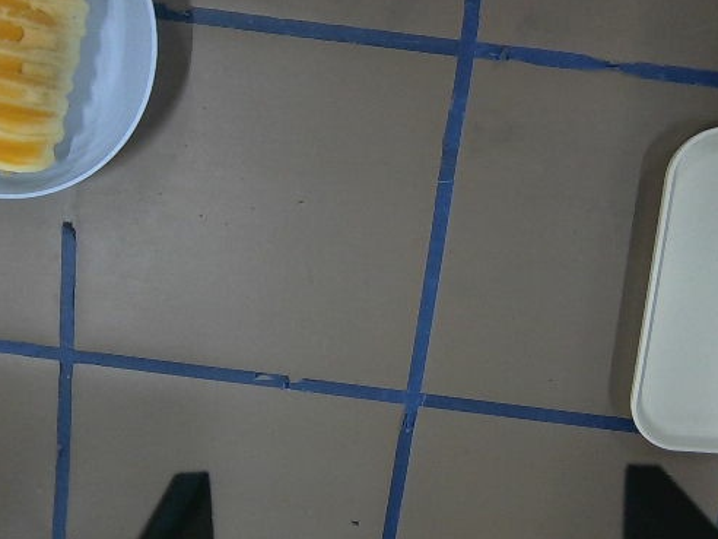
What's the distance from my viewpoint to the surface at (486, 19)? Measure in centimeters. about 41.1 cm
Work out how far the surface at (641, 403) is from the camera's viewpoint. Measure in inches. about 18.6 in
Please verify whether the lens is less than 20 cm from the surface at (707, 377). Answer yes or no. no
